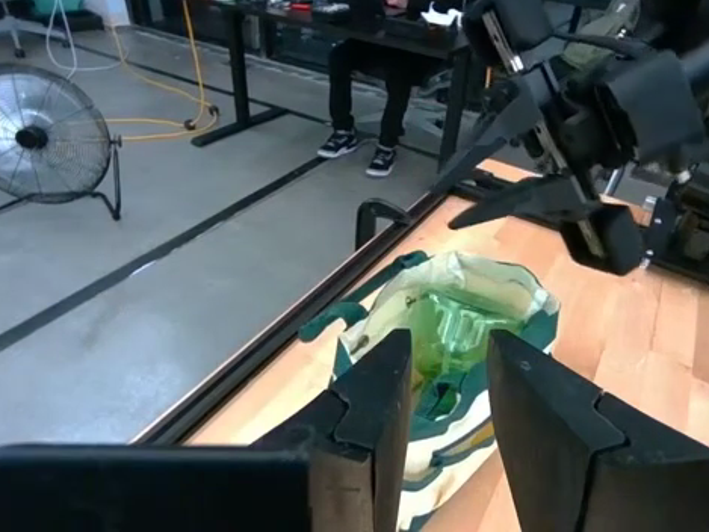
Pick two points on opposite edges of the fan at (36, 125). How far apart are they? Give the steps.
True span ~ 53.7 cm
Edge pixels: (35, 201), (38, 68)
Span in the image = sqrt((38 - 35)**2 + (201 - 68)**2) = 133 px
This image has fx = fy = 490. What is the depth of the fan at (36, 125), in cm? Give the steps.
Distance from the camera = focal length * true span / span in the image = 490 * 53.7 / 133 = 197.8 cm
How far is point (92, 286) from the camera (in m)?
1.81
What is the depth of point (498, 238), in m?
0.73
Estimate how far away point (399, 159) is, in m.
2.94
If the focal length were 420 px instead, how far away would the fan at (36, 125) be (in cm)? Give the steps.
Distance from the camera = focal length * true span / span in the image = 420 * 53.7 / 133 = 169.6 cm
